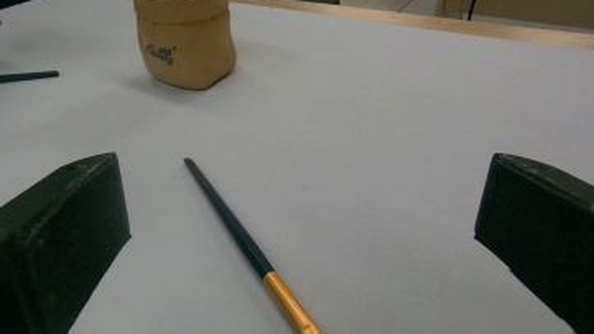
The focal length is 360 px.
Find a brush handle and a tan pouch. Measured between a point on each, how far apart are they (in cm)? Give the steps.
Brush handle: pixel (255, 255), depth ≈ 17.1 cm
Tan pouch: pixel (185, 35), depth ≈ 27.9 cm
Difference across the image ≈ 16.1 cm
Depth difference = 27.9 - 17.1 = 10.8 cm
Total distance = √(difference across the image² + depth difference²) = √(16.1² + 10.8²) = 19.4 cm
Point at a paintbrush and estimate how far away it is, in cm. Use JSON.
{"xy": [292, 306], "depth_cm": 15.0}
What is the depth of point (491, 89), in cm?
27.9
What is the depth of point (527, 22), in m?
1.282
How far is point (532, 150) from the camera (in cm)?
22.1
